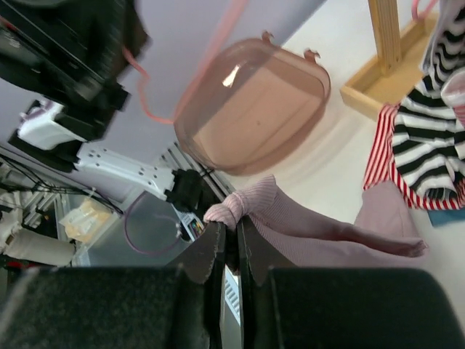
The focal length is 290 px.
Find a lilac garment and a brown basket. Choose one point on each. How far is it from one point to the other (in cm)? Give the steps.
Lilac garment: at (312, 239), depth ≈ 17.1 cm
Brown basket: at (259, 101), depth ≈ 80.9 cm
Offset across the image ≈ 25.5 cm
Depth offset = 80.9 - 17.1 = 63.8 cm
Straight-line distance = √(offset across the image² + depth offset²) = √(25.5² + 63.8²) = 68.7 cm
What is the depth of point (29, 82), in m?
0.296
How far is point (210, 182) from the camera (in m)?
0.775
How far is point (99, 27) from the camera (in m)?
0.197
